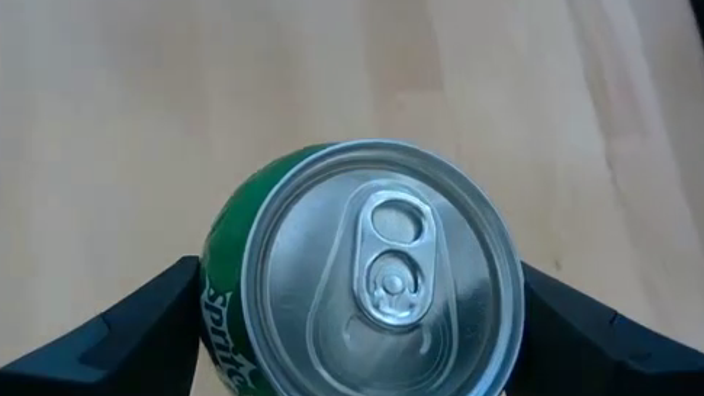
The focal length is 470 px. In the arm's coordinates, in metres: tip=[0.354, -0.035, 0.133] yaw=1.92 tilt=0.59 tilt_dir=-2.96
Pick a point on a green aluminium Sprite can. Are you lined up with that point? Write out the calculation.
Green aluminium Sprite can: pixel (362, 298)
Going straight down, the gripper lands at: (327, 276)
Offset right in the picture ≈ 0.000 m
Offset up in the picture ≈ -0.005 m
Picture right, in the arm's axes = (cos(yaw), sin(yaw)) = (cos(1.92), sin(1.92)) = (-0.342, 0.940)
Picture up, in the arm's axes = (-sin(yaw), cos(yaw)) = (-0.940, -0.342)
Move = offset right × picture right + offset up × picture up = 0.000 × (-0.342, 0.940) + (-0.005) × (-0.940, -0.342) = (0.005, 0.002) m
Target = tip + move = (0.354, -0.035) + (0.005, 0.002) = (0.359, -0.033) m
Distance to move = √(0.005² + 0.002²) = 0.005 m
Lined up (within 0.02 m)? 0.005 < 0.02, so yes
